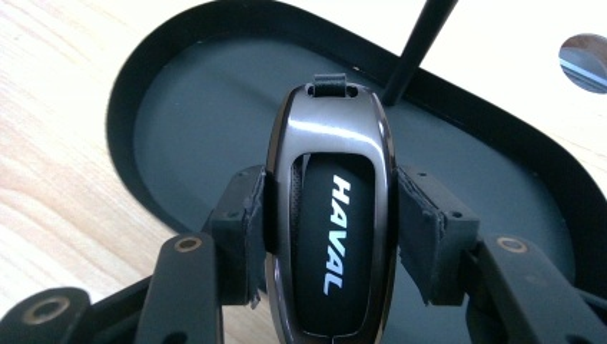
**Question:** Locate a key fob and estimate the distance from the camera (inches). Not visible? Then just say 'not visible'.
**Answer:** (329,208), 3.3 inches

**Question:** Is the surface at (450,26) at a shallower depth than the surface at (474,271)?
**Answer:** no

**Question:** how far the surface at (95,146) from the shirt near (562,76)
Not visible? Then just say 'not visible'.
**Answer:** not visible

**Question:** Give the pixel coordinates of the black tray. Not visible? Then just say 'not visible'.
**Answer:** (179,129)

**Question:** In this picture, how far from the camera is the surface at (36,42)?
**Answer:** 9.0 inches

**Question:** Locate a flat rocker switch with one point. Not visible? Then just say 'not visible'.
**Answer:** not visible

